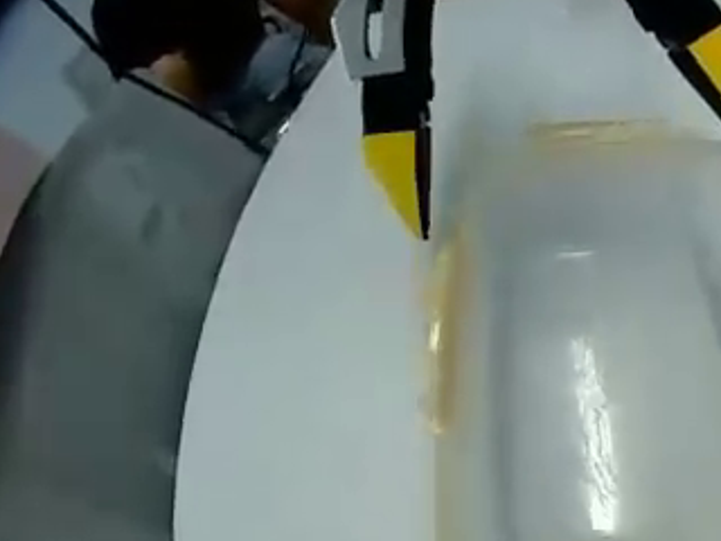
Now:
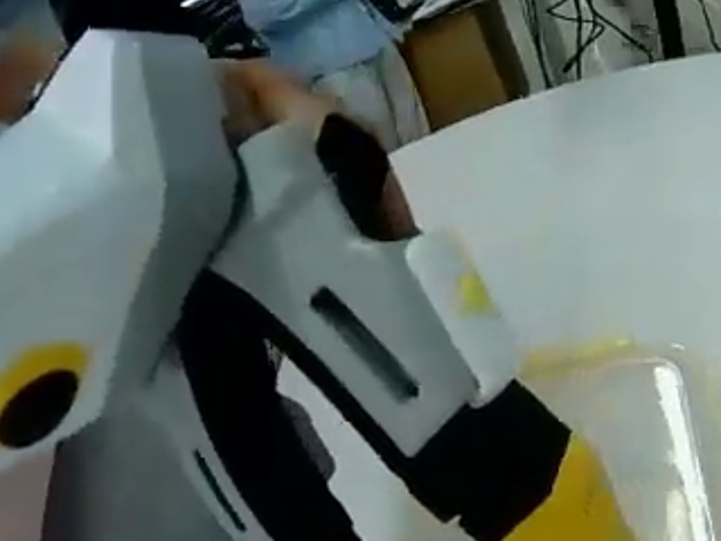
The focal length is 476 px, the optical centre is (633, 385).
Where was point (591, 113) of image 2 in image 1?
out of view
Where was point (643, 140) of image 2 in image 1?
hidden
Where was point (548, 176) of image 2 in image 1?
[570, 34]
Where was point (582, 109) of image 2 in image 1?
out of view
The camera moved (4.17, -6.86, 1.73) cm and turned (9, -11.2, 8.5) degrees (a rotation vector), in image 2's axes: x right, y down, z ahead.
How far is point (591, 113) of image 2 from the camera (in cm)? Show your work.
Same point in image 1: out of view, so can't triangulate
Depth by eye ≈ 39.3 cm
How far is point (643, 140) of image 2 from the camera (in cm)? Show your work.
Same point in image 1: hidden, so can't triangulate
Depth by eye ≈ 35.0 cm
